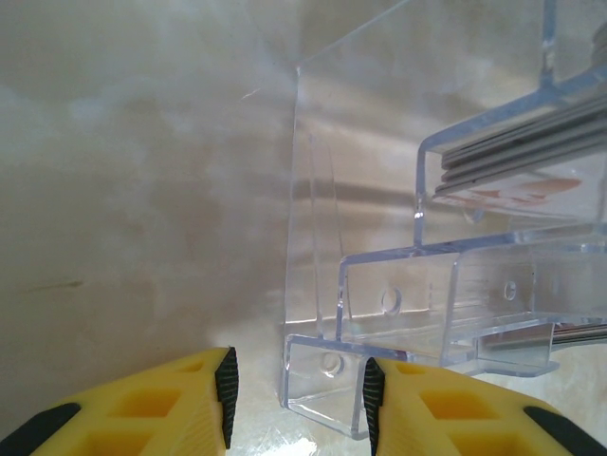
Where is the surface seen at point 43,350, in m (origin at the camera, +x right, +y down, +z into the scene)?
(-0.053, 0.025, 0.077)

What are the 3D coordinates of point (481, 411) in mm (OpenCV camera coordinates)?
(32, 32, 65)

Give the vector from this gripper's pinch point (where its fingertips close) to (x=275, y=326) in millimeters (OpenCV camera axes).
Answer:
(-7, -7, 15)

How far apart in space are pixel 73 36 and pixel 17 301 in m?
0.06

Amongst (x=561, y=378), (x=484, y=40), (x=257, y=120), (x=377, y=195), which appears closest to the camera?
(x=257, y=120)

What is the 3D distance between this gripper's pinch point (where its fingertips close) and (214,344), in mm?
23

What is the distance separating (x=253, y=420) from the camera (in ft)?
0.34

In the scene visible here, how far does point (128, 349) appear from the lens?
86 millimetres

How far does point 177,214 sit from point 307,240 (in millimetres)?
40

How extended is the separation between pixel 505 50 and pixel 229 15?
0.467 feet

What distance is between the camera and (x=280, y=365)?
0.11m

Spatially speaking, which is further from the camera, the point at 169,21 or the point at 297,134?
the point at 297,134

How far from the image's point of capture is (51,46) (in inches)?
3.02

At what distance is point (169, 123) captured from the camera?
9.0 cm

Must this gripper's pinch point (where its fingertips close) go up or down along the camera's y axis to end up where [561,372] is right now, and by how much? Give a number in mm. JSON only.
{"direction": "down", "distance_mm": 49}

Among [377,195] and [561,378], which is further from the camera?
[561,378]

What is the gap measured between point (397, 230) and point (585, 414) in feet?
0.72

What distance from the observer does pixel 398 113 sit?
5.33 inches

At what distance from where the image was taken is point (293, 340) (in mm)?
112

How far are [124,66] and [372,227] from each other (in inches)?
3.42

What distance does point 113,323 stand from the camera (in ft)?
0.28

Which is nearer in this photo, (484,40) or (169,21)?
(169,21)

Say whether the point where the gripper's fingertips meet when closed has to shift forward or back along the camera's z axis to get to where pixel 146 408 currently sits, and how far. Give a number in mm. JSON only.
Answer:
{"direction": "back", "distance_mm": 23}

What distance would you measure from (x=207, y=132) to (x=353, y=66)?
2.26 inches

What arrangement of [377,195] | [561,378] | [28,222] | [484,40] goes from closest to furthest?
[28,222] < [377,195] < [484,40] < [561,378]

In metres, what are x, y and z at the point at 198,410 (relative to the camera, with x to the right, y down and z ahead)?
(-0.017, 0.030, 0.063)

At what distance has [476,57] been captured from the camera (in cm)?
16.2
